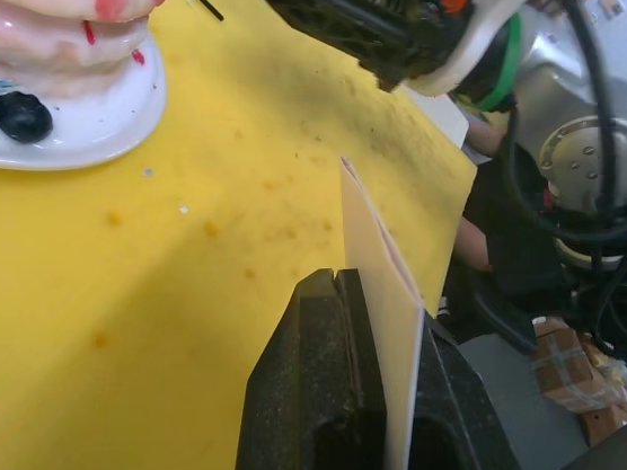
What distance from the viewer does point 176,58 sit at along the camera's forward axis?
20.0cm

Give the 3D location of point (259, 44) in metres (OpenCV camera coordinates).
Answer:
(-0.032, -0.112, 0.262)

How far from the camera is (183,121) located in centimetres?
18.2

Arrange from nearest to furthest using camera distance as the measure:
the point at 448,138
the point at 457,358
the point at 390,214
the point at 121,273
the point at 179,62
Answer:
the point at 457,358 → the point at 121,273 → the point at 179,62 → the point at 390,214 → the point at 448,138

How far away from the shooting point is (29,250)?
0.374 ft

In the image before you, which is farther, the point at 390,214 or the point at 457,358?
the point at 390,214

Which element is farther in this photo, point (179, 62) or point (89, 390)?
point (179, 62)

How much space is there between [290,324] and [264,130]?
0.541 feet

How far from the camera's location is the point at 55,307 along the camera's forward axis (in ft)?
0.363

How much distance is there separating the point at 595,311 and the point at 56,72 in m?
0.325

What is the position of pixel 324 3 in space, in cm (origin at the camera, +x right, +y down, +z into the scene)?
(0.5, -10.6, 20.4)

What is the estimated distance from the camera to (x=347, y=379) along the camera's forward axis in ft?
0.201

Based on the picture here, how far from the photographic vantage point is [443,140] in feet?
1.397

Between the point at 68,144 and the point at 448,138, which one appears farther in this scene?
the point at 448,138

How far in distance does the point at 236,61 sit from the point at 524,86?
0.151 metres

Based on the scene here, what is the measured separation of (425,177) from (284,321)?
29.3 centimetres

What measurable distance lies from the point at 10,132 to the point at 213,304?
7.4 cm

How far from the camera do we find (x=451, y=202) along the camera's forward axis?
1.169 feet

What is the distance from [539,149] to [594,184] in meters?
0.035

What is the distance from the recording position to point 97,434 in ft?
0.341

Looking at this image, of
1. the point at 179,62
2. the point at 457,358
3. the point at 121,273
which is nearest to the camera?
the point at 457,358

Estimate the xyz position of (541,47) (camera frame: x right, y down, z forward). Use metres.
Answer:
(0.113, -0.093, 0.221)

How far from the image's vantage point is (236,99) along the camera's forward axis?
216 mm
